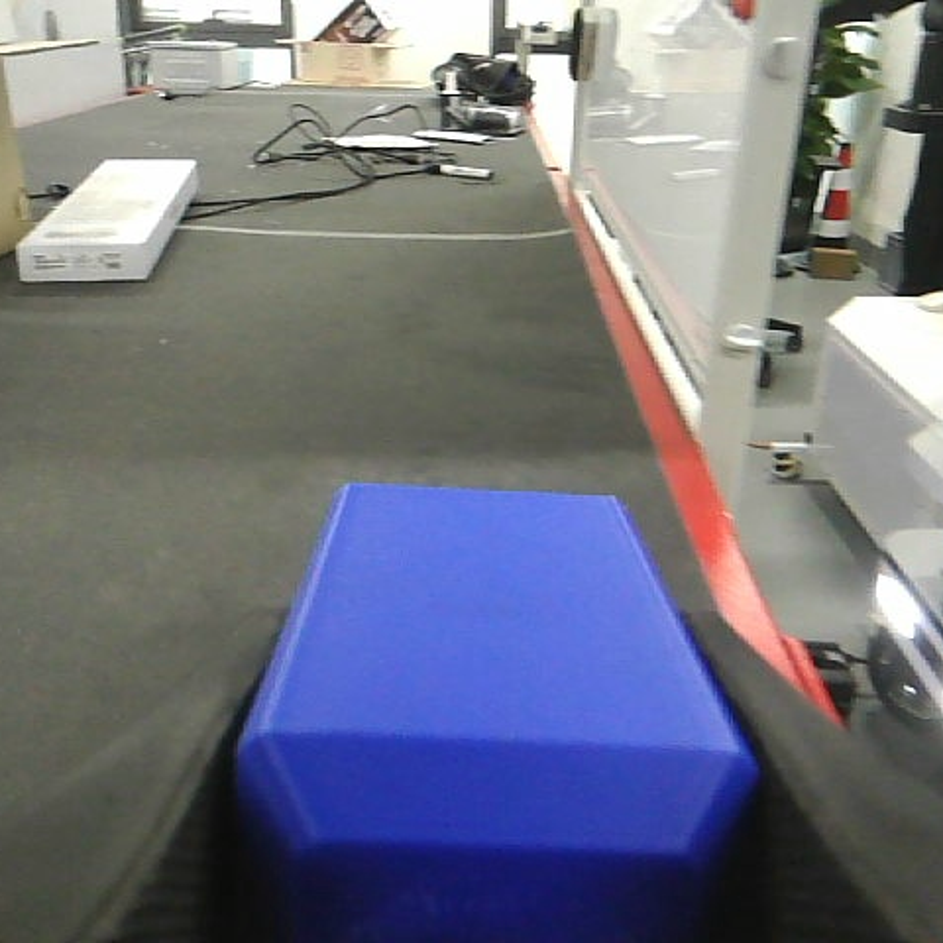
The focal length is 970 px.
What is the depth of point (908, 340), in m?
2.04
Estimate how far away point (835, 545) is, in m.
2.12
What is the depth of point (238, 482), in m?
0.70
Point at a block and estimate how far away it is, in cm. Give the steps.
Pixel: (490, 686)
Edges: (252, 713), (729, 713)
Span in pixels = 729 - 252 = 477 px
True span ~ 4.5 cm
Distance = focal length * true span / span in pixels = 970 * 4.5 / 477 = 9.2 cm
